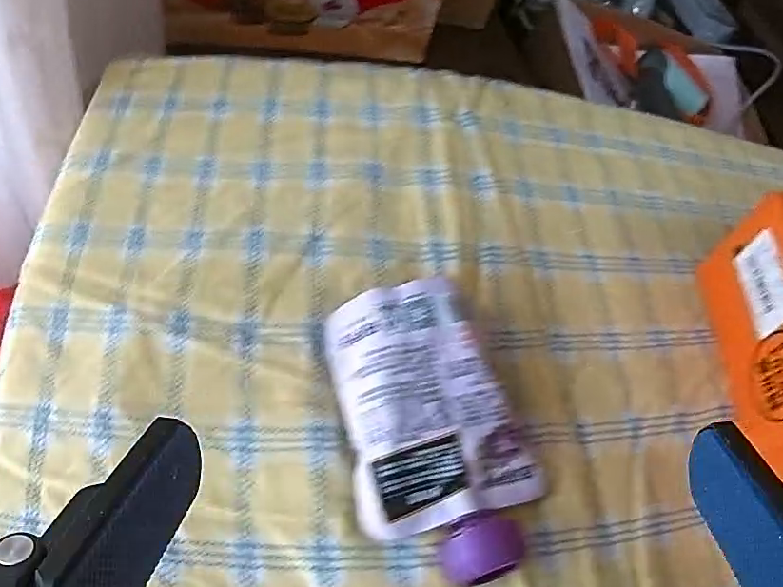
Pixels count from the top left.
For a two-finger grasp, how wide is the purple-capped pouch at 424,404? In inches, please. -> 2.5
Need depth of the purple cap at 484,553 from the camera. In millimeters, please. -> 184
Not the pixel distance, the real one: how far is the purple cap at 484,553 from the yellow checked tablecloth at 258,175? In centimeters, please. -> 20.7
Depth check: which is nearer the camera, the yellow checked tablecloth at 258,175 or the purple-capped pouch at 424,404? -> purple-capped pouch
